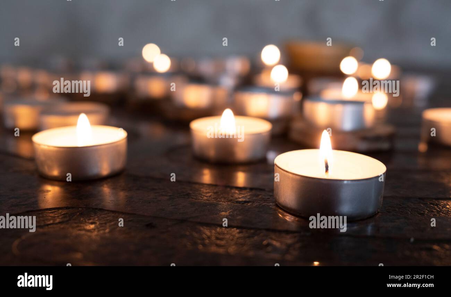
<question>camera to the tea light candle at [329, 182] distance pls
A. 15 inches
B. 9 inches</question>
<answer>B.</answer>
<question>Depth to the white candle top at [335, 164], please.
A. 20 inches
B. 10 inches</question>
<answer>B.</answer>
<question>Can the hand, opened 3.3 inches, get around the tea light candle at [329, 182]?
A. Yes
B. No</question>
<answer>A.</answer>
